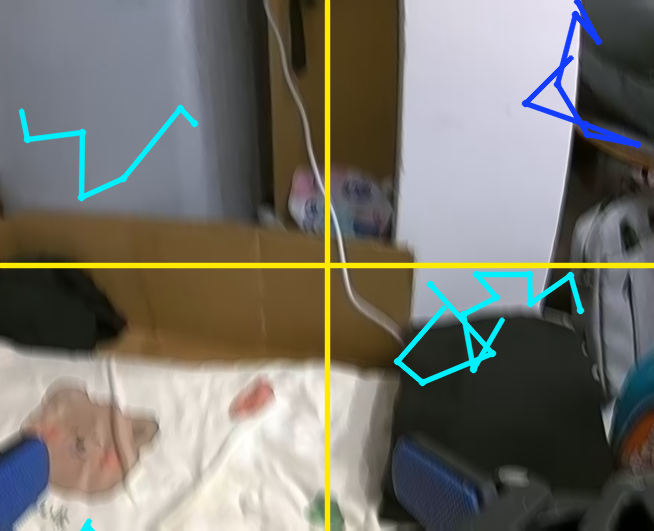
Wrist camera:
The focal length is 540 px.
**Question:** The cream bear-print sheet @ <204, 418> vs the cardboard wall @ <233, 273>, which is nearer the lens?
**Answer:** cream bear-print sheet

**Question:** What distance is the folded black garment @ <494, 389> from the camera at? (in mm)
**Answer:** 647

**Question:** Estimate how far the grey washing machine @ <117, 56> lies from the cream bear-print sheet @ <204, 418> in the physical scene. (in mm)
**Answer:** 583

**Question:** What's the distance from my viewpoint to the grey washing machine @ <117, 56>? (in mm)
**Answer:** 771

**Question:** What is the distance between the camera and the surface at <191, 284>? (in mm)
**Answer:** 865

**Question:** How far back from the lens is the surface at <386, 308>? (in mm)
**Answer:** 797

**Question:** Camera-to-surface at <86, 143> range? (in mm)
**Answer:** 848

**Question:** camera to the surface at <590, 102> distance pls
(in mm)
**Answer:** 757

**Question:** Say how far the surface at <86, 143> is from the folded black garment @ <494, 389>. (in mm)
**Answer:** 754

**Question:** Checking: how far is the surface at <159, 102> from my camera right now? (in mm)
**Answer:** 801

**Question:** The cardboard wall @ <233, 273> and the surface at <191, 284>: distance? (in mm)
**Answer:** 84

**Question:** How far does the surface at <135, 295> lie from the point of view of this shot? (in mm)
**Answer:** 909

